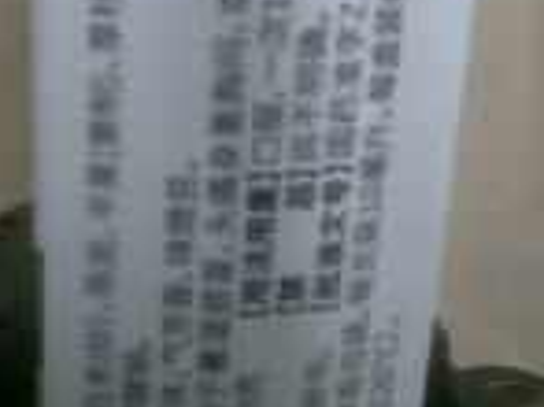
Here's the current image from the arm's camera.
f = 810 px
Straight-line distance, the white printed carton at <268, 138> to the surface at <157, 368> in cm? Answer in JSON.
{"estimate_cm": 2.0}
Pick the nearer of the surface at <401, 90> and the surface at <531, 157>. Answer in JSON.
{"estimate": "surface at <401, 90>"}
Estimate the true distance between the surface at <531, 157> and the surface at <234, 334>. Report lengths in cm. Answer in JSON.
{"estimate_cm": 18.1}
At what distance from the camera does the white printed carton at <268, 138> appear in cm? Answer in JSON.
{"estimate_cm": 6.0}
